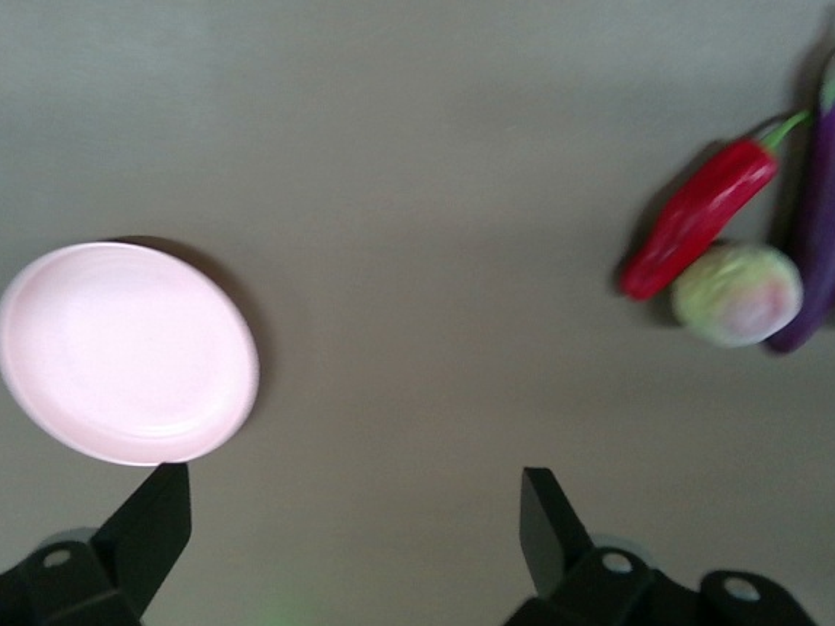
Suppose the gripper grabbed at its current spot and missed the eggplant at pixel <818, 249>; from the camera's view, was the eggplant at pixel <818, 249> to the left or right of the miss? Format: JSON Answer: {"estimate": "right"}
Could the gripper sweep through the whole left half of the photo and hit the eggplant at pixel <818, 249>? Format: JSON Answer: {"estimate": "no"}
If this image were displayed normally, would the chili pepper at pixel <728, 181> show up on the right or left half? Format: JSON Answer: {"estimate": "right"}
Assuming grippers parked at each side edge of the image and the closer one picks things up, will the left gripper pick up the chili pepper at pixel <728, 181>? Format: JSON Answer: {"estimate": "no"}
